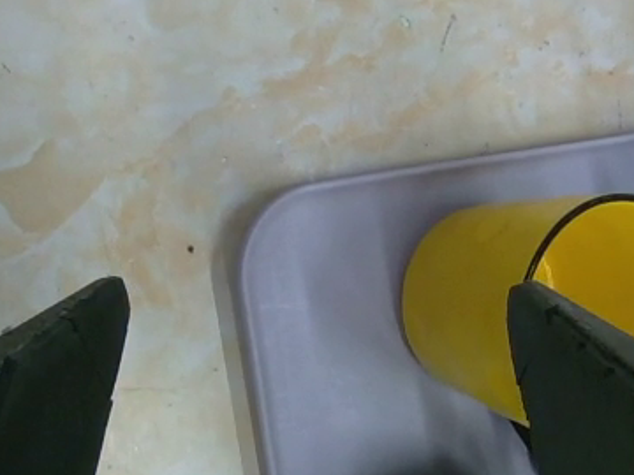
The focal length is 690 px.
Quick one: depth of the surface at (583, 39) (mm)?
334
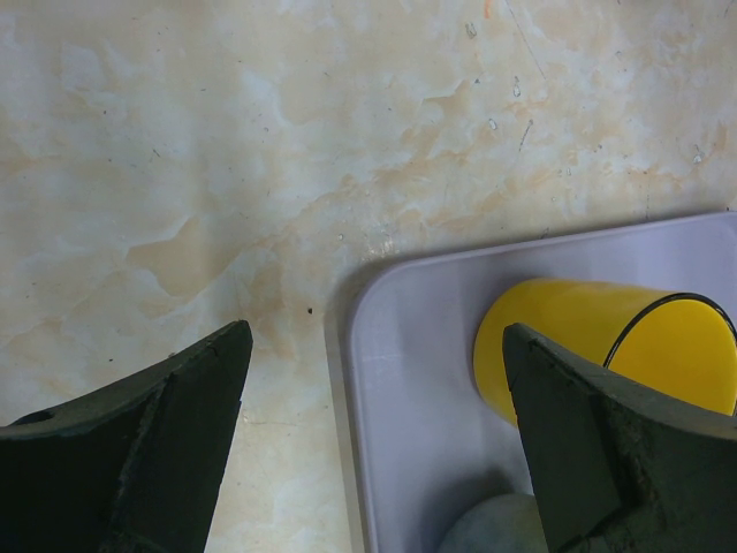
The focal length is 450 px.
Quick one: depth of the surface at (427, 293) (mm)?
227
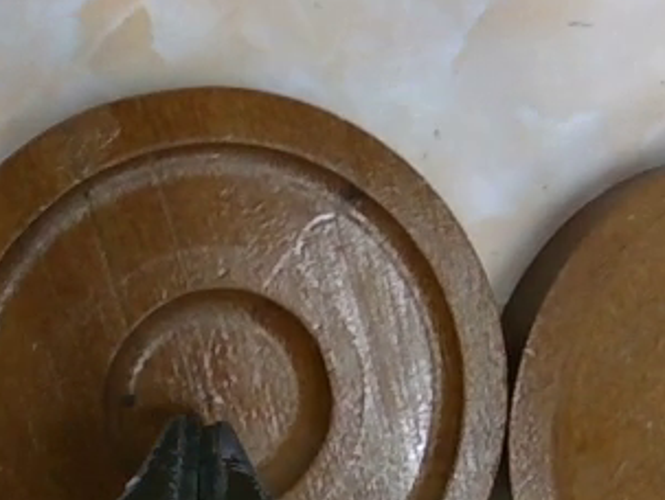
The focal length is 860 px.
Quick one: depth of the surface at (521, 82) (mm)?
177
